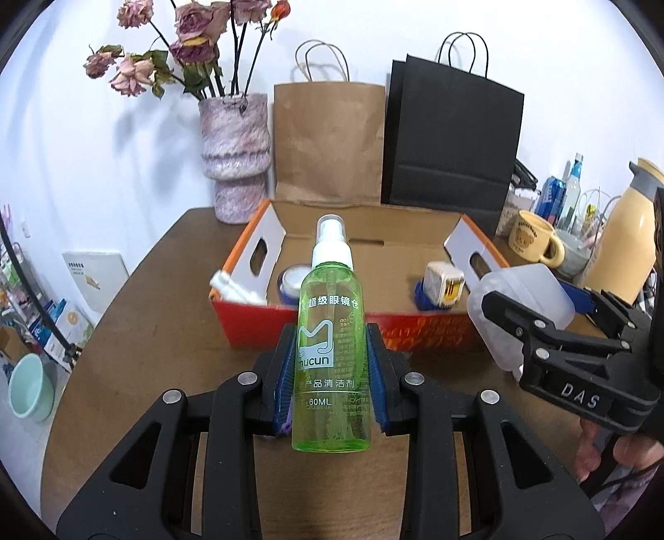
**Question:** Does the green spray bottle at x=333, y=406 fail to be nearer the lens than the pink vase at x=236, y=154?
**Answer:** no

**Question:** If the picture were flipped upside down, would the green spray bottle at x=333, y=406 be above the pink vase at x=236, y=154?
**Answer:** yes

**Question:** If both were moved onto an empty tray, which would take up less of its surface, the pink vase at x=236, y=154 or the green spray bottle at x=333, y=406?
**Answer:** the green spray bottle

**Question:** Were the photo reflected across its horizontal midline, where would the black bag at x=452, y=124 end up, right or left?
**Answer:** right

